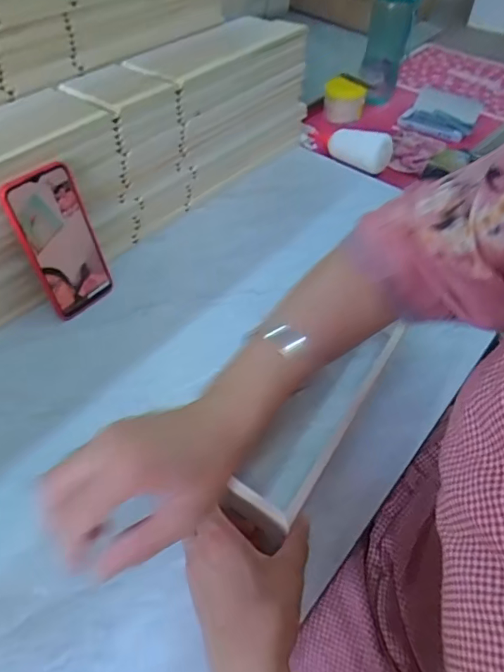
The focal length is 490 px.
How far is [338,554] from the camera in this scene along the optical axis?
41.5cm

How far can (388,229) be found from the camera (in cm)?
36.5

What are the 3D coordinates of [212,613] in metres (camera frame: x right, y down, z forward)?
(-0.026, 0.180, 0.325)

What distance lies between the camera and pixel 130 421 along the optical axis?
32.2 centimetres

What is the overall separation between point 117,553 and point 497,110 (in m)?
1.086

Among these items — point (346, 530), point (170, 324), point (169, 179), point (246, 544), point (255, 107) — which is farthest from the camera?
point (255, 107)

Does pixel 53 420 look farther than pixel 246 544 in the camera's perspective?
Yes

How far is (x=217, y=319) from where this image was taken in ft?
1.896

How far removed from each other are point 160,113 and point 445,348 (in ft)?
1.406

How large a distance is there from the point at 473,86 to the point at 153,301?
3.084 feet

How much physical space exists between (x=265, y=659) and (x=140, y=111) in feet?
1.728

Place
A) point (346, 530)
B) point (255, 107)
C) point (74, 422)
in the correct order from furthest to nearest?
point (255, 107)
point (74, 422)
point (346, 530)

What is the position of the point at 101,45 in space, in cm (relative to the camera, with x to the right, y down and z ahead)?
(-19.1, -36.9, 59.2)

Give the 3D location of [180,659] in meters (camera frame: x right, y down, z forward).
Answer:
(-0.052, 0.233, 0.361)

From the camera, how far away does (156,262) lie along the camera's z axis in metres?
0.624

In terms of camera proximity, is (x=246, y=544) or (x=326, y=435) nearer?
(x=246, y=544)

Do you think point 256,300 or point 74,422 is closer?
point 74,422

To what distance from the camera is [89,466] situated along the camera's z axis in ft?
0.951

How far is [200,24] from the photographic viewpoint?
2.307 feet

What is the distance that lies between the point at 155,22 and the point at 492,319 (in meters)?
0.591

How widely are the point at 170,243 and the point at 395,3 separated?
2.056 ft

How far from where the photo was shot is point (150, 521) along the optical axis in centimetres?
29.4

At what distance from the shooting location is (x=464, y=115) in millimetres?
947
